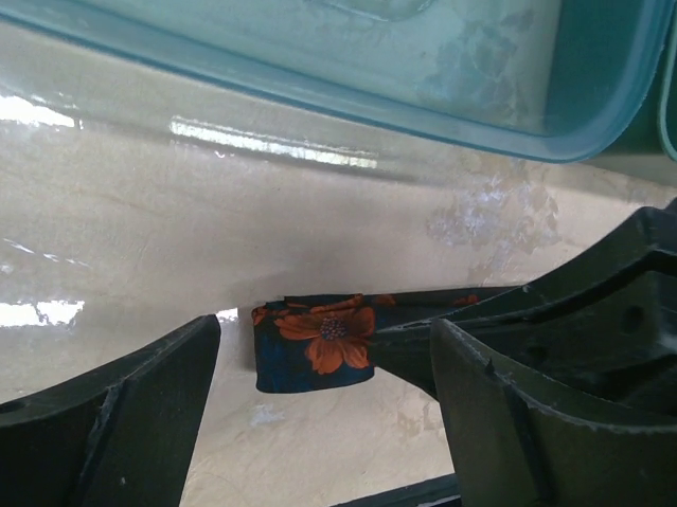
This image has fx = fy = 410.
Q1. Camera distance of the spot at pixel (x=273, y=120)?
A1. Depth: 21.7 cm.

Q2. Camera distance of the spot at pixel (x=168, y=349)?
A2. Depth: 10.6 cm.

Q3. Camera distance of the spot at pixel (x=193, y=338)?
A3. Depth: 12.2 cm.

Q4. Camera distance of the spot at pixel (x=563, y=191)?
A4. Depth: 31.9 cm.

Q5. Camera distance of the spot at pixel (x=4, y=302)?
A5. Depth: 17.8 cm.

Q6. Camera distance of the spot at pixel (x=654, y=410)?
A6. Depth: 11.0 cm.

